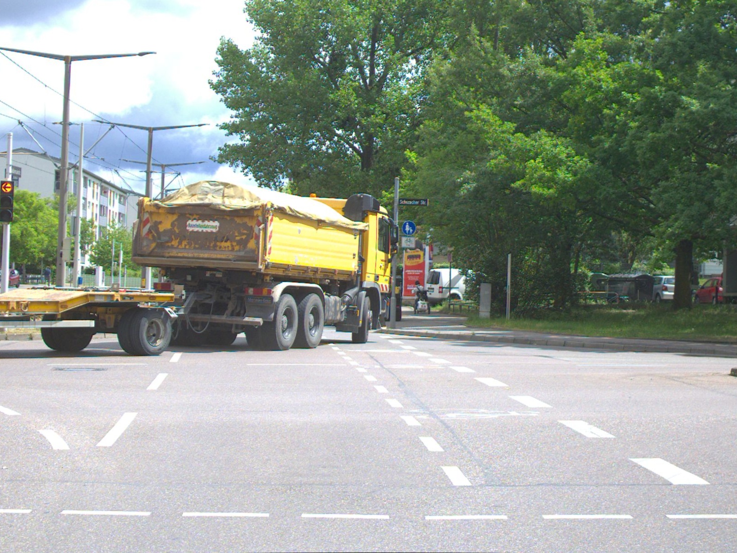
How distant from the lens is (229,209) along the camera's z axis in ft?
92.3

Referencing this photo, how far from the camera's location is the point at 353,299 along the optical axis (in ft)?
106

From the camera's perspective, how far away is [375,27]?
261ft

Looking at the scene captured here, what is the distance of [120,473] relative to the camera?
432 inches

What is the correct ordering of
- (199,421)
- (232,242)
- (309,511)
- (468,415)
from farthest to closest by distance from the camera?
(232,242), (468,415), (199,421), (309,511)

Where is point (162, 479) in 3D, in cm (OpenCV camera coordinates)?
(-139, 136, 1066)

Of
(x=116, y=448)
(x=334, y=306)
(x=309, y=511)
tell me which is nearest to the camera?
(x=309, y=511)

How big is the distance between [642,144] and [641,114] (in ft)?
4.91

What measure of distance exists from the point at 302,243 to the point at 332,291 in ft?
9.64

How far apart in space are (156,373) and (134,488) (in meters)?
11.4

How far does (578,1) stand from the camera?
157 ft

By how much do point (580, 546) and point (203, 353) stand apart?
18837 mm

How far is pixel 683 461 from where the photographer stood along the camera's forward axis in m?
12.1

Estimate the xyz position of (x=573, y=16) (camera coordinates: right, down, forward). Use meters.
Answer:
(6.36, -8.01, 48.97)

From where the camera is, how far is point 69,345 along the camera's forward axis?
2698 centimetres

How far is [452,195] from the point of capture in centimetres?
4803

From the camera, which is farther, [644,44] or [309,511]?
[644,44]

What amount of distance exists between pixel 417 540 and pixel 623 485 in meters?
2.59

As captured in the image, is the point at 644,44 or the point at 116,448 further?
the point at 644,44

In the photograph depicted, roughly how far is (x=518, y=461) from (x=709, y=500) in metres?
2.10

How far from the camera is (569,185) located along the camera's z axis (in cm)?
4157

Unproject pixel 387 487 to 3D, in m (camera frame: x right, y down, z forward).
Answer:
(0.12, 1.40, 10.53)

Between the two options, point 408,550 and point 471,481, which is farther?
point 471,481
